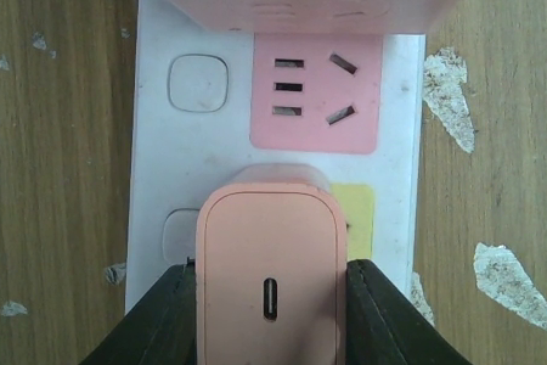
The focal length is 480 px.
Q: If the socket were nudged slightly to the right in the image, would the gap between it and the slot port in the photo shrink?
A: yes
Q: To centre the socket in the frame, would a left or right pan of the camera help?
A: left
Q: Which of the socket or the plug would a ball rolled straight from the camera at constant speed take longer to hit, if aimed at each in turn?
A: the socket
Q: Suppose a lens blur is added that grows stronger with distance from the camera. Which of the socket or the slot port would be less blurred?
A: the slot port
